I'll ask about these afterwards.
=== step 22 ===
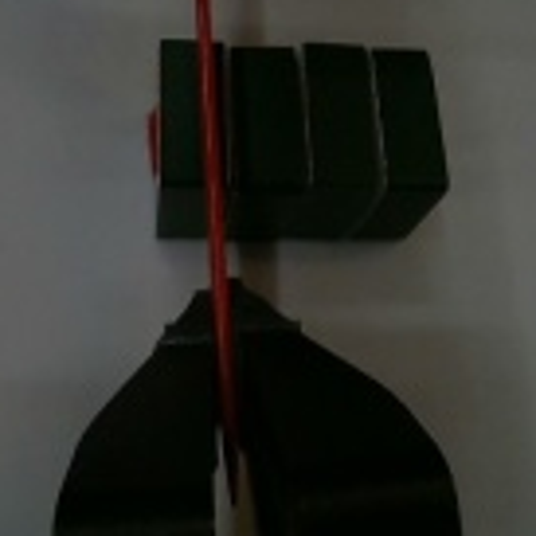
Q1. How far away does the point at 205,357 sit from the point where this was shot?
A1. 0.11 metres.

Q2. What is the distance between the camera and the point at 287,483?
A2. 0.08 metres.

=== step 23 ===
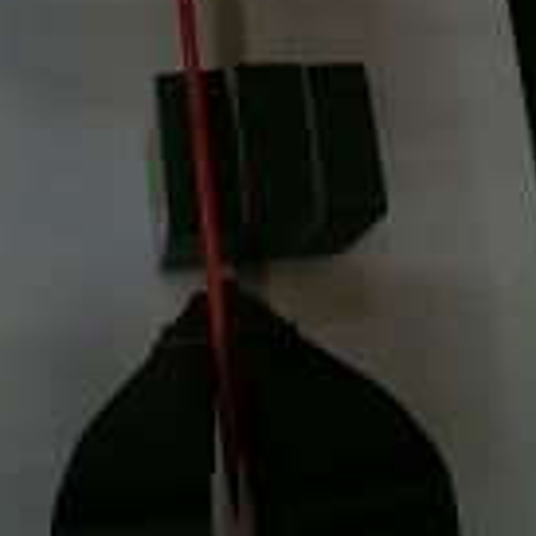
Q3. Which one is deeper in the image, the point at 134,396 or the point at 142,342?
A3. The point at 142,342.

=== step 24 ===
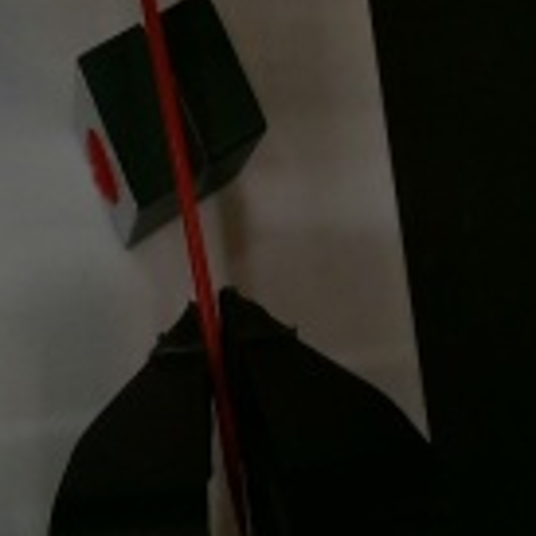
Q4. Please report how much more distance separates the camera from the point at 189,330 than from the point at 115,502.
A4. 0.04 metres.

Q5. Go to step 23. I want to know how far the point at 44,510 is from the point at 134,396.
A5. 0.09 metres.

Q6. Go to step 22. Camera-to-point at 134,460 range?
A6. 0.08 metres.

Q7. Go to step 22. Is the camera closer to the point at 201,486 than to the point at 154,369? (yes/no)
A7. Yes.

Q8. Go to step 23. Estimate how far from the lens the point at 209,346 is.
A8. 0.11 metres.

